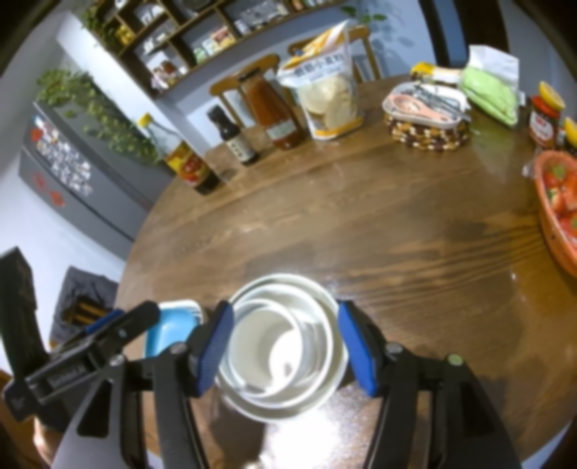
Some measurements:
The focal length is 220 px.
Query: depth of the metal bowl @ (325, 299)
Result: Roughly 18.6 centimetres.
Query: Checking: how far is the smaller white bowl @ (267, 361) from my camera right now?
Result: Roughly 21.0 centimetres.
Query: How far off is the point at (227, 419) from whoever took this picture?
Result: Roughly 20.9 centimetres.
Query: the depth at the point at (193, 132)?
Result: Roughly 132.2 centimetres.
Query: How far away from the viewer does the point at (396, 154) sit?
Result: Roughly 30.0 centimetres.
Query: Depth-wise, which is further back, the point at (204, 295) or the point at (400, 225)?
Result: The point at (204, 295).
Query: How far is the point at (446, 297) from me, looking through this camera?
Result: Roughly 17.8 centimetres.
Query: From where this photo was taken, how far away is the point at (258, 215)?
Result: Roughly 36.8 centimetres.
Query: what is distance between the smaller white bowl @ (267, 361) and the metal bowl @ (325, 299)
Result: Roughly 9.4 centimetres.
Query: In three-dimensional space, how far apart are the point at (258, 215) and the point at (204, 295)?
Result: Roughly 15.9 centimetres.
